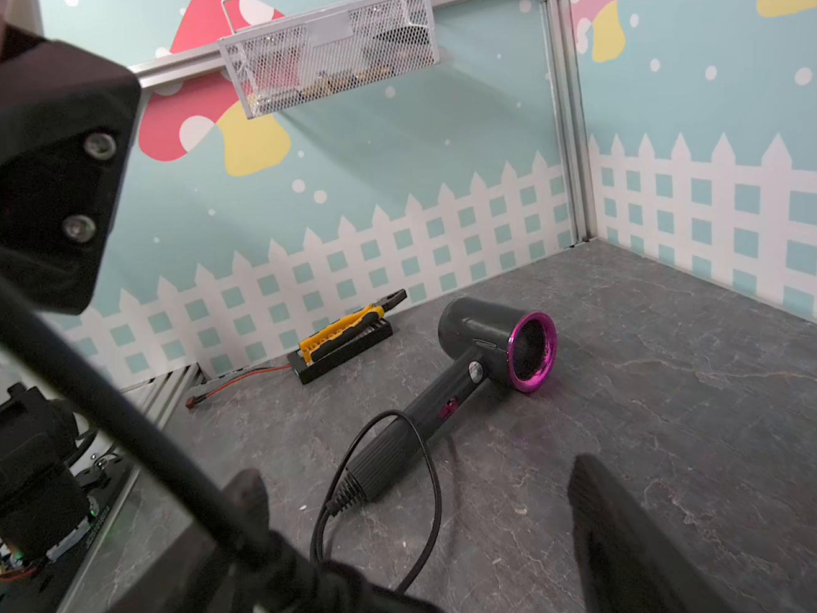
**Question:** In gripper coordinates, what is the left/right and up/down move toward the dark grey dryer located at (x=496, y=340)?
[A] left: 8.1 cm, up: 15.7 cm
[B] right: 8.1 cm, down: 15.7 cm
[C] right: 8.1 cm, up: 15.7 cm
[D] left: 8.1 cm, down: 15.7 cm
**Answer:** B

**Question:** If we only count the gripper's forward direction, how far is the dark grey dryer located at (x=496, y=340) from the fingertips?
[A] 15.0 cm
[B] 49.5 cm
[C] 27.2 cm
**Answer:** C

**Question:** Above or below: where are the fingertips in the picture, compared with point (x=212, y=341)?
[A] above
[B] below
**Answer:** B

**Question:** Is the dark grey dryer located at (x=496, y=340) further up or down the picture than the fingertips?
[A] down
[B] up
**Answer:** B

